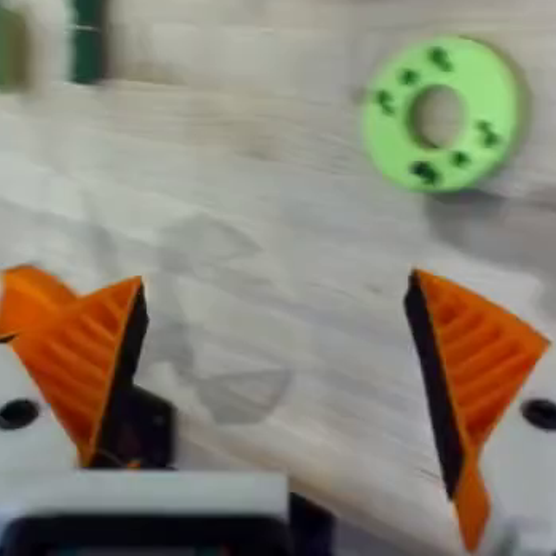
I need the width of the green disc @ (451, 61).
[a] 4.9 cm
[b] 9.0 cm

b

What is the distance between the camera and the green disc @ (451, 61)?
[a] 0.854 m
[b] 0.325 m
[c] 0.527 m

b

